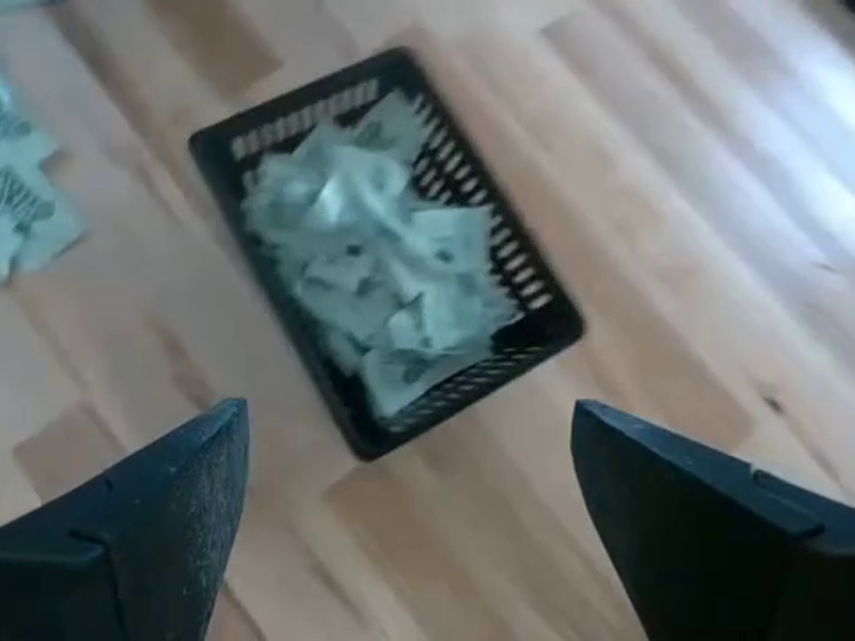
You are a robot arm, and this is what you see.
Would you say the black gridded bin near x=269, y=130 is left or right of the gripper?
left
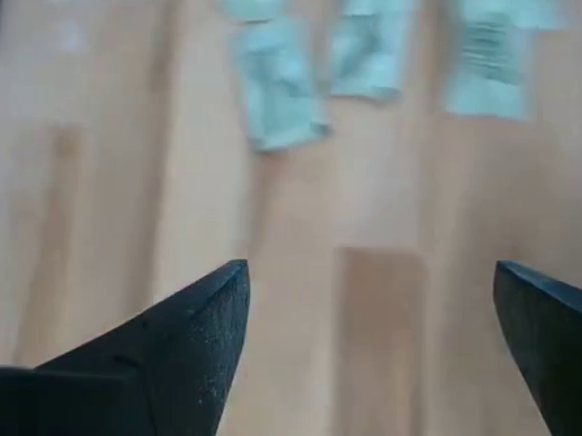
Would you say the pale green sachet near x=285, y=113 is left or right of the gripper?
left
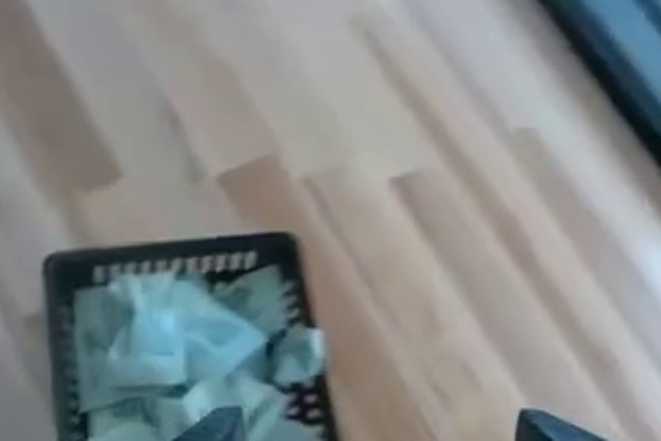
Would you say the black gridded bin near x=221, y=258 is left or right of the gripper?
left
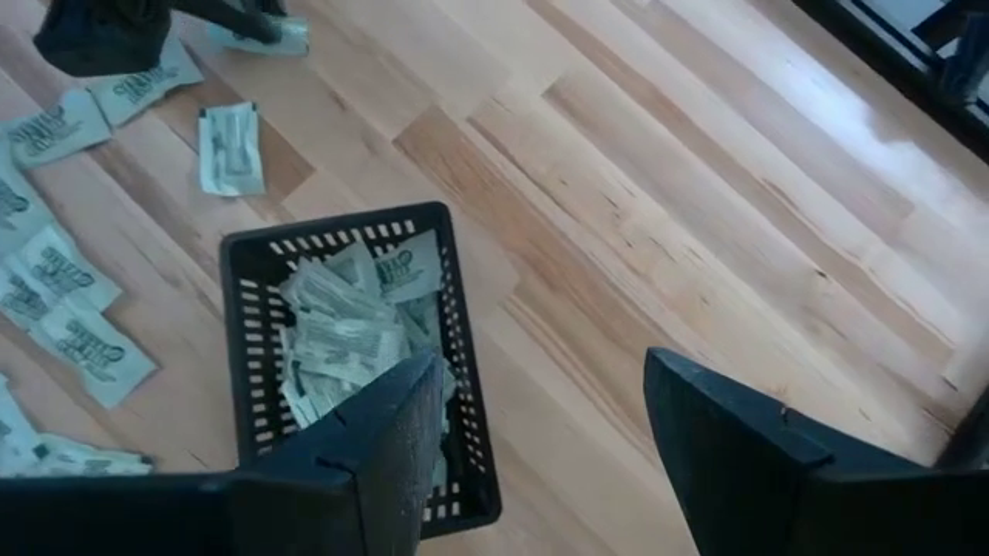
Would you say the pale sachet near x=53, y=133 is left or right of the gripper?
left
